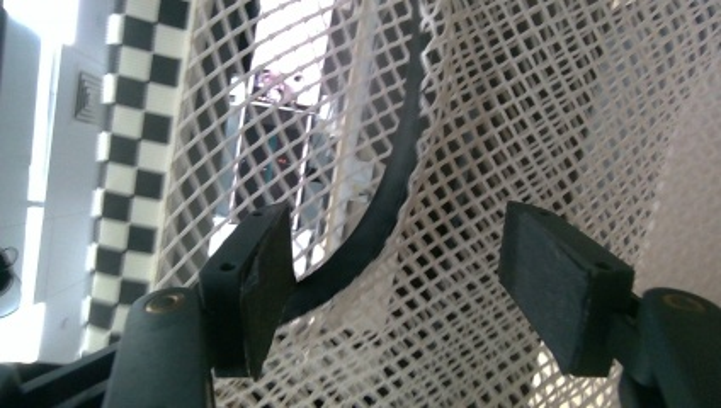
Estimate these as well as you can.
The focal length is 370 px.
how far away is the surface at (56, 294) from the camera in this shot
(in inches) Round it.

Roughly 102 in

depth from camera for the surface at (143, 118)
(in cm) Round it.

Roughly 10 cm

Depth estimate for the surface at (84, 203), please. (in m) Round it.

Roughly 2.70 m

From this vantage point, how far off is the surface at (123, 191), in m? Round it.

Roughly 0.11 m

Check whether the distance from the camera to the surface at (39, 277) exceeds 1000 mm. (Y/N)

Y

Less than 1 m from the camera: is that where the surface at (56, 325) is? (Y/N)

N

